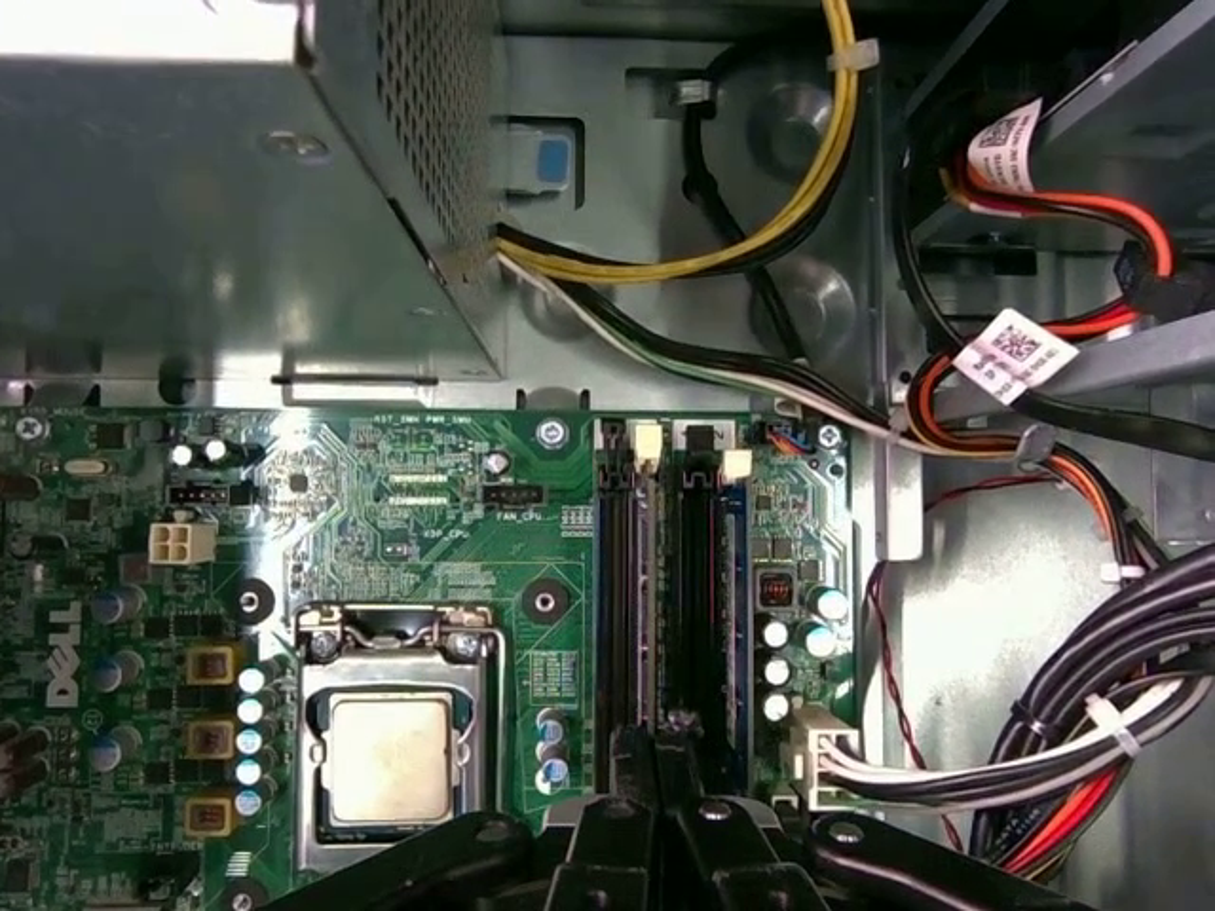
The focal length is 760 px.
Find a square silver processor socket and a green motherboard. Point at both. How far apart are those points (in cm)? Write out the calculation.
Square silver processor socket: at (386, 773), depth ≈ 18.6 cm
Green motherboard: at (259, 602), depth ≈ 19.1 cm
Difference in the image plane ≈ 5.4 cm
Depth difference = 19.1 - 18.6 = 0.5 cm
Straight-line distance = sqrt(difference in the image plane^2 + depth difference^2) = sqrt(5.4^2 + 0.5^2) = 5.4 cm
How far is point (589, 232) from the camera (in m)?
0.211
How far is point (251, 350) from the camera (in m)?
0.165
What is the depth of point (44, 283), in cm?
11.4
